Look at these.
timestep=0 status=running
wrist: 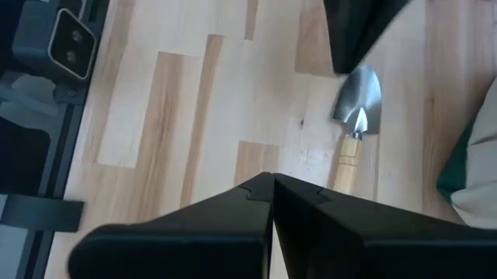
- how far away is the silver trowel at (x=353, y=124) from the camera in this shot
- About 24.1 centimeters
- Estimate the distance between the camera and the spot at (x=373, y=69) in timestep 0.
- About 25.2 centimeters
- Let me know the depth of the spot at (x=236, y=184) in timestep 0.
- About 22.5 centimeters
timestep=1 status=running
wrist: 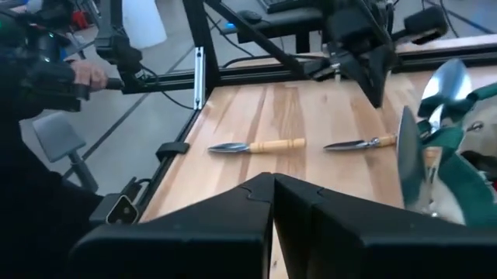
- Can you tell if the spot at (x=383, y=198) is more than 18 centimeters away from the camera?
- Yes
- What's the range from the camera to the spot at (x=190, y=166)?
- About 43.2 centimeters
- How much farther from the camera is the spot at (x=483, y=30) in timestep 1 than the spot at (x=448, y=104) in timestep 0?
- 252.9 centimeters
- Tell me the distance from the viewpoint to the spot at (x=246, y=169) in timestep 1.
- About 40.4 centimeters
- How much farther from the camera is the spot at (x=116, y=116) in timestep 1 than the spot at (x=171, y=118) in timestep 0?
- 215.1 centimeters
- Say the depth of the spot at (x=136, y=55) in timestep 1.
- About 68.4 centimeters
